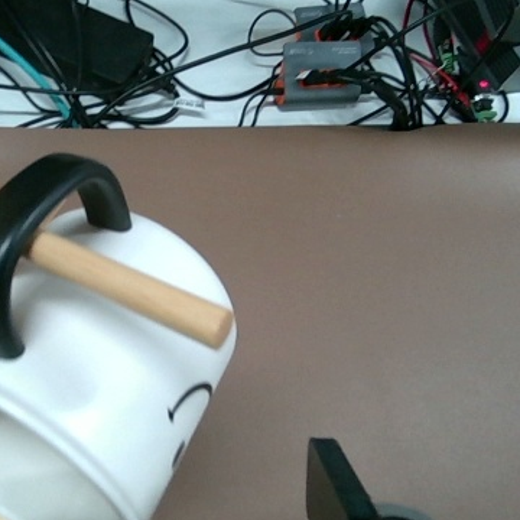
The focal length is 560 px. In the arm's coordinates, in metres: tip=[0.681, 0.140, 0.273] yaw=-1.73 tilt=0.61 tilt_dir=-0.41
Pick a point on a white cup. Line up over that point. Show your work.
White cup: at (81, 423)
Spot straight below the gripper: (142, 469)
Gap right in the image: about -0.019 m
Gap up in the image: about 0.008 m
Image right, in the arm's axes = (cos(yaw), sin(yaw)) = (cos(-1.73), sin(-1.73)) = (-0.159, -0.987)
Image up, in the arm's axes = (-sin(yaw), cos(yaw)) = (0.987, -0.159)
Move = gap right * image right + gap up * image up = -0.019 * (-0.159, -0.987) + 0.008 * (0.987, -0.159) = (0.011, 0.017) m
Target = tip + move = (0.681, 0.140) + (0.011, 0.017) = (0.692, 0.157) m
Length of the move = sqrt(0.011^2 + 0.017^2) = 0.02025 m
Lined up before the move (within 0.02 m)? 0.02025 >= 0.02, so no
